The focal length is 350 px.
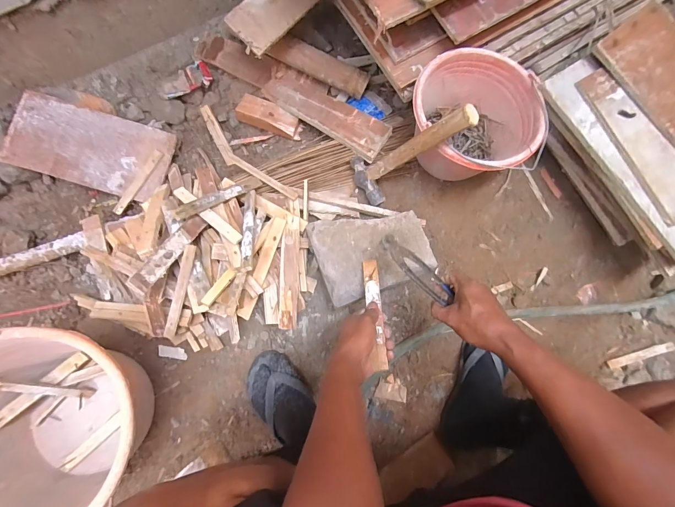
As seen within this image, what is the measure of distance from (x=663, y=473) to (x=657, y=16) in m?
0.832

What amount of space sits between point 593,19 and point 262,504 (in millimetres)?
1142

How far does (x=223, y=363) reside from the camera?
68.2cm

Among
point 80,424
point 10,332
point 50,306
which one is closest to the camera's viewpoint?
point 10,332

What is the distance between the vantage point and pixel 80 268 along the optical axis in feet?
2.412

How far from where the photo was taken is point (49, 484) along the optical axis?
1.966 ft

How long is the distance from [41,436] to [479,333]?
0.775m

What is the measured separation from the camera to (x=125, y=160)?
2.478ft

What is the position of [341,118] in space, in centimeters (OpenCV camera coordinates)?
(0.9, -30.5, 78.6)

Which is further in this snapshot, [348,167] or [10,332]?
[348,167]

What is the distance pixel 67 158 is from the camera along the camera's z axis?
73.1 cm

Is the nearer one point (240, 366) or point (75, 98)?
point (240, 366)

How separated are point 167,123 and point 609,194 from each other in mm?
968

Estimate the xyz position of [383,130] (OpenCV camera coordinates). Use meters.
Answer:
(0.101, -0.270, 0.764)

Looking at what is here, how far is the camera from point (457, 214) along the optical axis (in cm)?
78.8

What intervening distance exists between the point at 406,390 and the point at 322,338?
205mm

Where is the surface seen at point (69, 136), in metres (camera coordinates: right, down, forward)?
(-0.571, -0.249, 0.739)

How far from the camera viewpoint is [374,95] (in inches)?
32.64

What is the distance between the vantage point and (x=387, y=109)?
0.835 metres

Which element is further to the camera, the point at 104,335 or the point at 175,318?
the point at 104,335

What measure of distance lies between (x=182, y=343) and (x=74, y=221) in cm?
37.7

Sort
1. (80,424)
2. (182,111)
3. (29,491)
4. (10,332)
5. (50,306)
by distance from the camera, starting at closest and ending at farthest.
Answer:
(10,332) → (29,491) → (80,424) → (50,306) → (182,111)

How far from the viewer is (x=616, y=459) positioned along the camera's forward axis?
1.038 feet
